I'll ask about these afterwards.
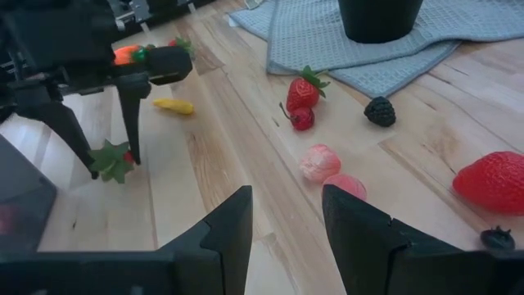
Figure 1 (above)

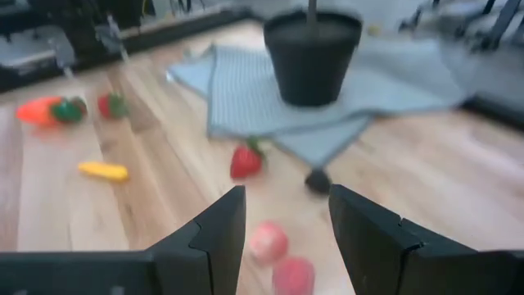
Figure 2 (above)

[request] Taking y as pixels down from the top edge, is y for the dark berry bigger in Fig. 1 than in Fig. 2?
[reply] no
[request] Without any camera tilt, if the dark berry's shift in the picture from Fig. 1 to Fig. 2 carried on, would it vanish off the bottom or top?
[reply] bottom
